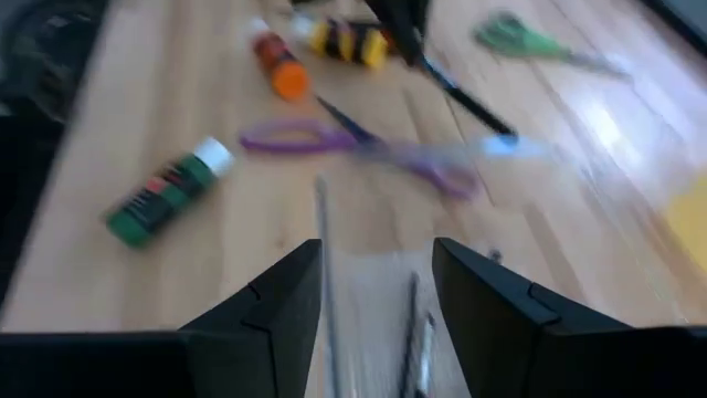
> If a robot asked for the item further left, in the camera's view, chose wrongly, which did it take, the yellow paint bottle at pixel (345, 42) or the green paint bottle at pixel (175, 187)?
the yellow paint bottle
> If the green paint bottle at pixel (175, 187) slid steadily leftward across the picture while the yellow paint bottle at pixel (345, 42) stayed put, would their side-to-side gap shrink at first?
no
